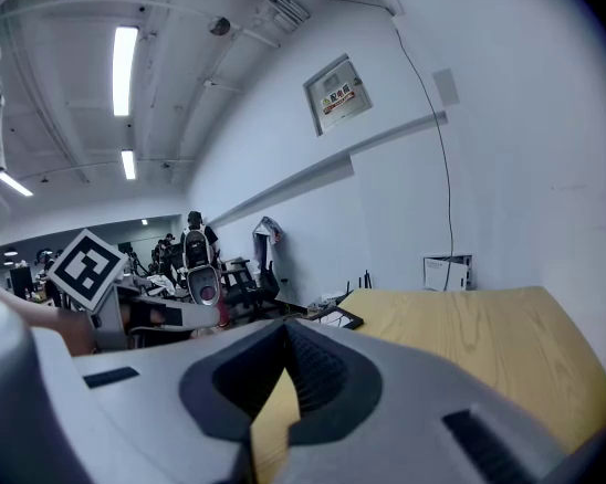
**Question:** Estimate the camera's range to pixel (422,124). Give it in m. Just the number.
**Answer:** 0.730

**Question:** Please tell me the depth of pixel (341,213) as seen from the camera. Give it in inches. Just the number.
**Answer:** 51.4

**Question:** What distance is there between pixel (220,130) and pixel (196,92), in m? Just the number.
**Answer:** 0.706

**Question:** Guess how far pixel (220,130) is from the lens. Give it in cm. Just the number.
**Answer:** 214.6

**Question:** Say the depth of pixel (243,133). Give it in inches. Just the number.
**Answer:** 69.5

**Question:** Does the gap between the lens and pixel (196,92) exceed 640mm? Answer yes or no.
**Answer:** yes

